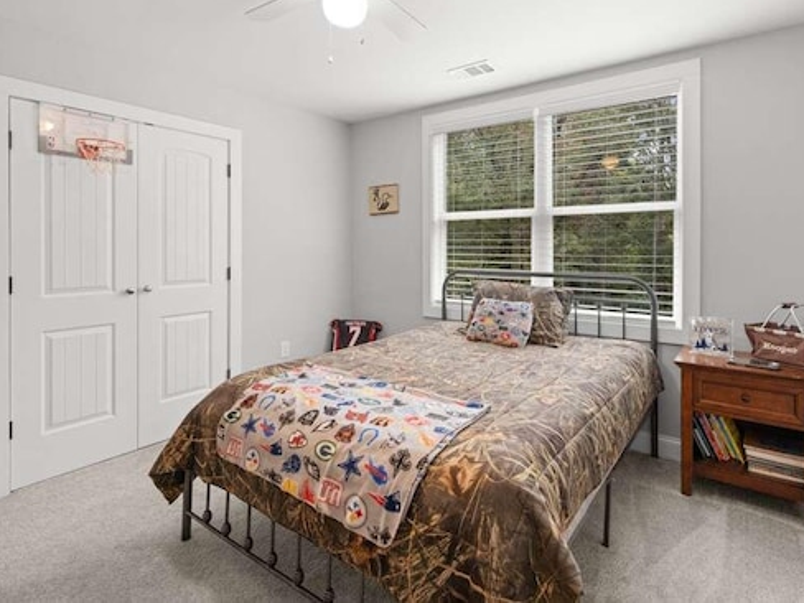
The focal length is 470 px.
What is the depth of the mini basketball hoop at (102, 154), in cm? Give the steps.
Endpoints: (76, 146), (129, 151)
Physical size ≈ 33.1 cm
Size in pixels = sqrt((129 - 76)^2 + (151 - 146)^2) = 53 px
Depth = focal length * physical size / size in pixels = 470 * 33.1 / 53 = 293.5 cm
